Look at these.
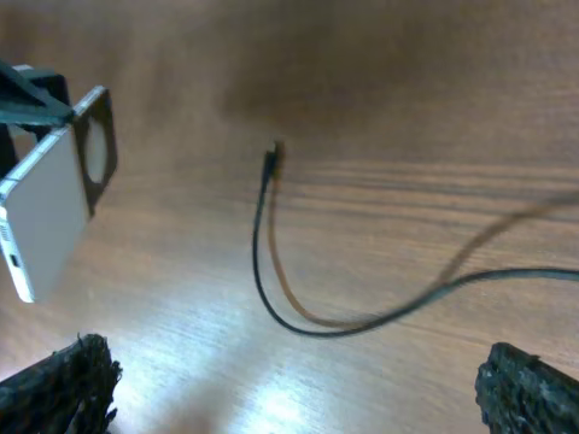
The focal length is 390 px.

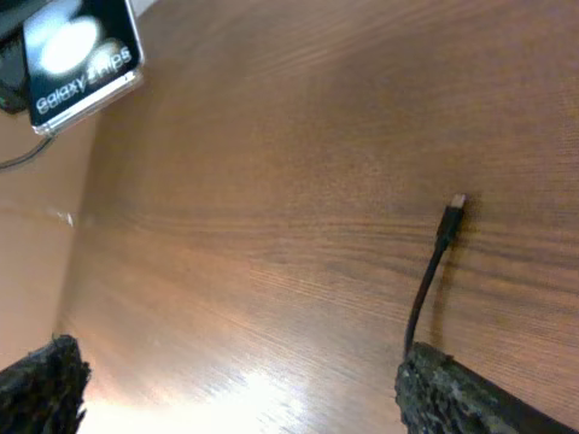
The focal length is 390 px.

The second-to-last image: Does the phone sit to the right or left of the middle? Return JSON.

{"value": "left"}

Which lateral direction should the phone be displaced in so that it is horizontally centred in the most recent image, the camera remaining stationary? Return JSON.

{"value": "right"}

